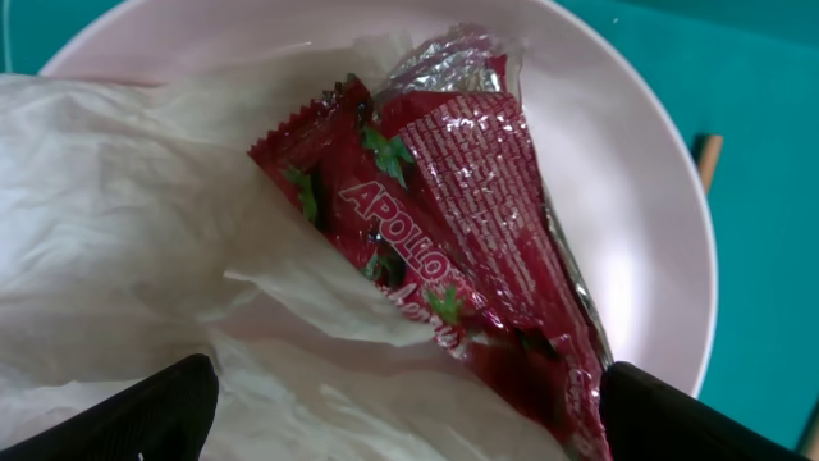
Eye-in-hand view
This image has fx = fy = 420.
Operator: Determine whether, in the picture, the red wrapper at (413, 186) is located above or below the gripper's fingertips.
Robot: above
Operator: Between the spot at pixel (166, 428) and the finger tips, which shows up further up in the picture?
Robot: the finger tips
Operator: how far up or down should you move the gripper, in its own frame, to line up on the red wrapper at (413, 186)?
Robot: up by 0.042 m
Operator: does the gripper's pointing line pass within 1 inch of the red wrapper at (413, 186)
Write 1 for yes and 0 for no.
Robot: 0
